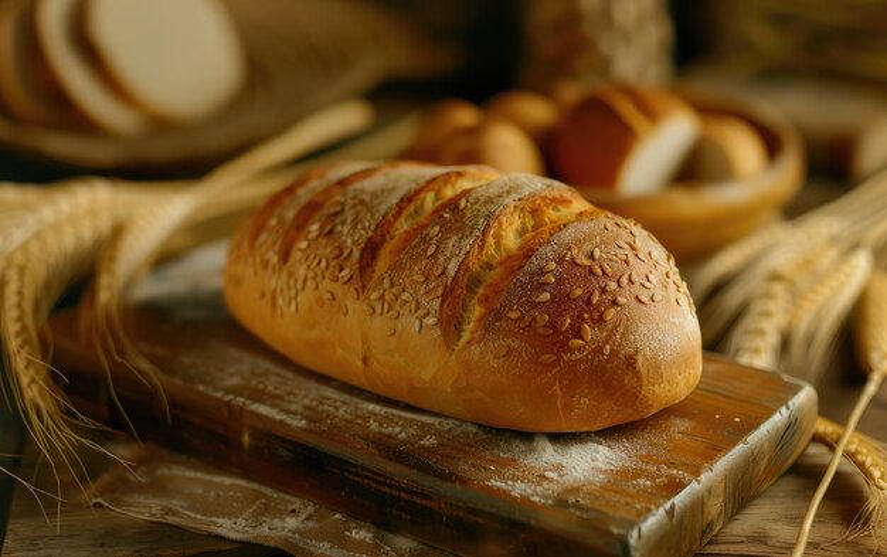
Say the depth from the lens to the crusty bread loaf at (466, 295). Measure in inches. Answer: 26.8
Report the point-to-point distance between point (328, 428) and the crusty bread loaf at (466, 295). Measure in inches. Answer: 3.4
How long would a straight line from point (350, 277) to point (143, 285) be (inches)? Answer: 7.3
